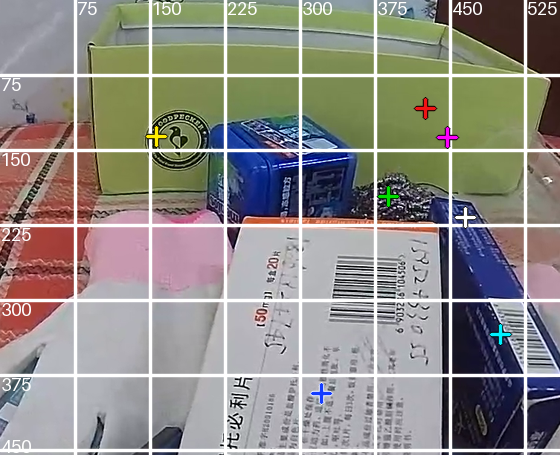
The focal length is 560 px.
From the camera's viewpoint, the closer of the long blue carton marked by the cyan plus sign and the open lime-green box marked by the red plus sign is the long blue carton.
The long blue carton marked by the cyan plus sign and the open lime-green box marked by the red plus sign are 196 millimeters apart.
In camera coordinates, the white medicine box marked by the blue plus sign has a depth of 133 millimeters.
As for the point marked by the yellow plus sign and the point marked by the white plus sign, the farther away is the point marked by the yellow plus sign.
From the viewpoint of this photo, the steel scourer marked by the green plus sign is 258 millimeters away.
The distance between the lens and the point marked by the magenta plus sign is 327 millimeters.
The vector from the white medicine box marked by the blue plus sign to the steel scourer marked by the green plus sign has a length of 143 millimeters.
